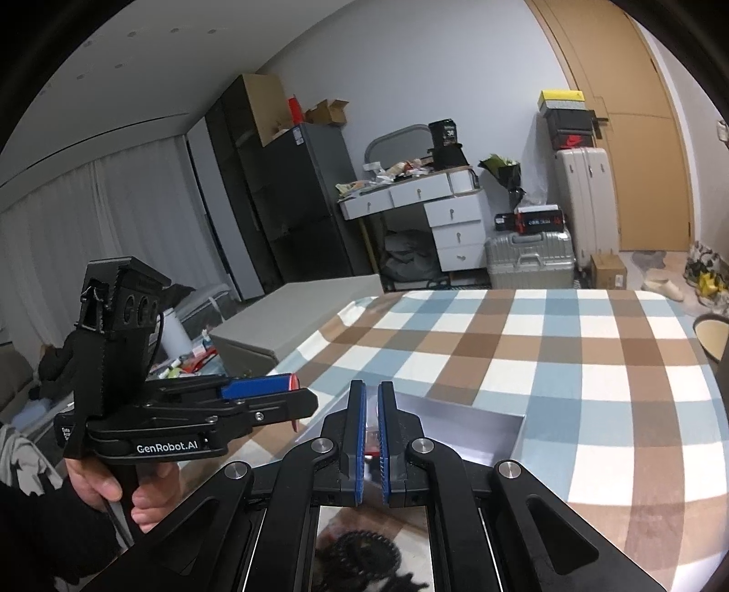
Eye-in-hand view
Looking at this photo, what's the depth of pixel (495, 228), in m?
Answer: It's about 1.42 metres away.
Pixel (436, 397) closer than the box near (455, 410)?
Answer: no
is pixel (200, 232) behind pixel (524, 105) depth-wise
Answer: yes
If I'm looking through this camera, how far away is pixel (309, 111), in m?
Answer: 1.90 metres from the camera.
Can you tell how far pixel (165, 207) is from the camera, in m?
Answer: The camera is 2.54 metres from pixel (165, 207).
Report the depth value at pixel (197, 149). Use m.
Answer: Approximately 2.33 metres.
